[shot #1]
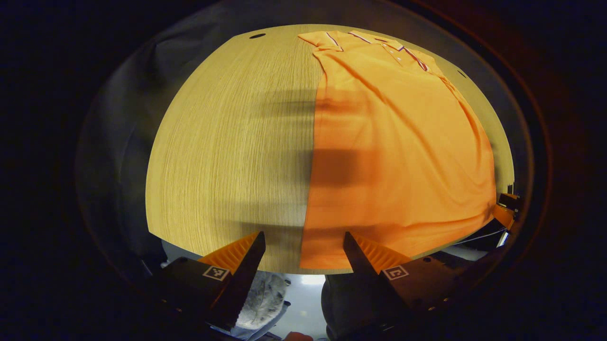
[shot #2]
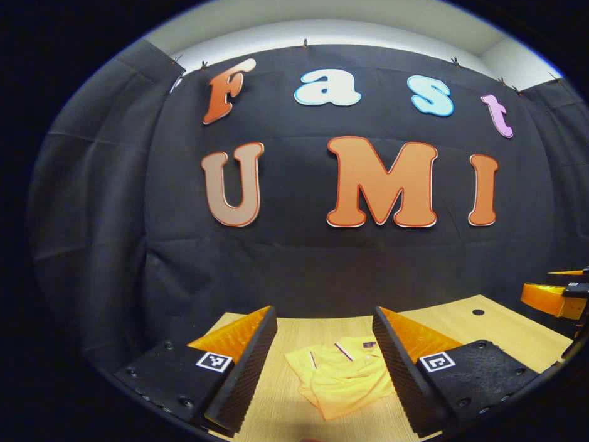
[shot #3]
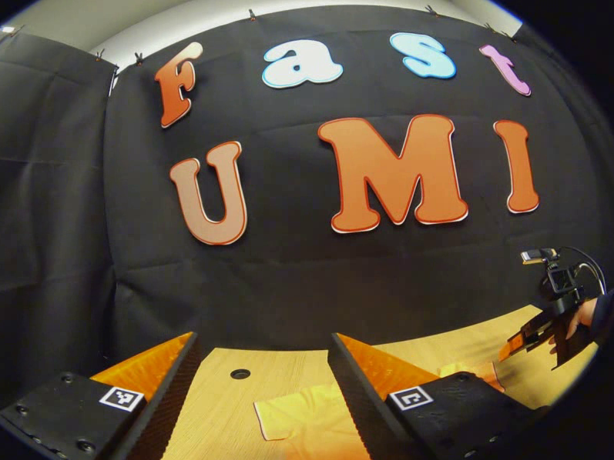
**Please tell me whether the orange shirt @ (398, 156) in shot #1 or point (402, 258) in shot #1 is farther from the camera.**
orange shirt @ (398, 156) in shot #1

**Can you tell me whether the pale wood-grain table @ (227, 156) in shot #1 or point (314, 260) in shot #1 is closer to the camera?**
point (314, 260) in shot #1

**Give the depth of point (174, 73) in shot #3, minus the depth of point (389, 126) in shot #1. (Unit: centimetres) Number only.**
53.3

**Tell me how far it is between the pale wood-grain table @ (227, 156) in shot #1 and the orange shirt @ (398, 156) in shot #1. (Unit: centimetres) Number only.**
19.1

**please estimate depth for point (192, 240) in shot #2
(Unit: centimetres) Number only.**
67.4

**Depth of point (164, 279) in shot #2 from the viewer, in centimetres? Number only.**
70.2

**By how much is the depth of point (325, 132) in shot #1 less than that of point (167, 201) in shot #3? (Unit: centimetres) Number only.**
53.1

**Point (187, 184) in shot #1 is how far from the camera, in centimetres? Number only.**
15.5

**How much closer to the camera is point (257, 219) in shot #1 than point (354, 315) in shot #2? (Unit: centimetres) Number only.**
51.2

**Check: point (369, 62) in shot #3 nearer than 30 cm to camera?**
Nope

